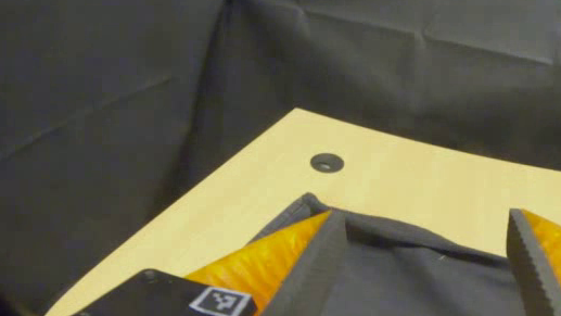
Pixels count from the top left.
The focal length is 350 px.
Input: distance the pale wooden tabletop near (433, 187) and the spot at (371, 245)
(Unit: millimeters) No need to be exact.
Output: Approximately 199 mm.
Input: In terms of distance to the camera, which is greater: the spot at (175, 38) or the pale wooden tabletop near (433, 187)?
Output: The spot at (175, 38).
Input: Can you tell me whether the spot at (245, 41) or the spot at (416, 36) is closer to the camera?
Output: The spot at (416, 36).
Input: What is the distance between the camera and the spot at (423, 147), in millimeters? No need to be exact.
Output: Approximately 684 mm.
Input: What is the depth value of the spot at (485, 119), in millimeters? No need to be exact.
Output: Approximately 752 mm.
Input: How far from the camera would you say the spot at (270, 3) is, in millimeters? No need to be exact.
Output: Approximately 1009 mm.
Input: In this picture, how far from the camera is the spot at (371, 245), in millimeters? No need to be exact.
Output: Approximately 452 mm.
